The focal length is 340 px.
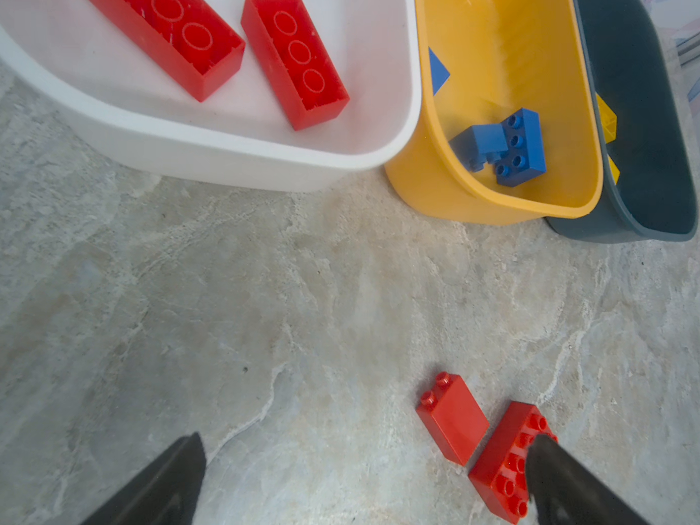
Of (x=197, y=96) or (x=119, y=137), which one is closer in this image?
(x=119, y=137)

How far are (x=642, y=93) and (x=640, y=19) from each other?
69mm

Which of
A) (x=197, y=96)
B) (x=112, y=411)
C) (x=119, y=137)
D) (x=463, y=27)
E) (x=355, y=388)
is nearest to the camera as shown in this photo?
(x=119, y=137)

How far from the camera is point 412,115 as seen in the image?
161 millimetres

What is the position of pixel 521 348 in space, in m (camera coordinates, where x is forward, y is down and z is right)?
(0.263, 0.063, 0.135)

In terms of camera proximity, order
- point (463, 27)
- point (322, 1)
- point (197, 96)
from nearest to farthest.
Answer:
point (197, 96) < point (322, 1) < point (463, 27)

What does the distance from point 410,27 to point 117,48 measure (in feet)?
0.471

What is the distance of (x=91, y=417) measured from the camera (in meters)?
0.143

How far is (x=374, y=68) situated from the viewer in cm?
19.4

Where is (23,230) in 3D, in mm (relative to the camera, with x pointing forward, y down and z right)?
(144, -12, -132)

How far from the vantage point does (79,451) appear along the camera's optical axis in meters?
0.140

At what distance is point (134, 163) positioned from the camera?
148mm

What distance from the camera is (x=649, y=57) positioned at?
343mm

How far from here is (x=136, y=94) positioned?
0.553 ft

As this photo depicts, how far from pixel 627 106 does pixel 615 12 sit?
89 mm

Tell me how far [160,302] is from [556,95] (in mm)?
308

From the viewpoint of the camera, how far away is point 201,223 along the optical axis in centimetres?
17.4

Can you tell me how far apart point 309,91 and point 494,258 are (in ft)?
0.590

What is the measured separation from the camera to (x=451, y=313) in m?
0.237

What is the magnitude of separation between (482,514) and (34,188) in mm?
294

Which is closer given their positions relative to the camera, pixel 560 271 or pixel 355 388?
pixel 355 388

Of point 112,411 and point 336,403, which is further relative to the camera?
point 336,403

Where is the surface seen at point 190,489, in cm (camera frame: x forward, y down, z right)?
(9.0, 5.4, -4.1)
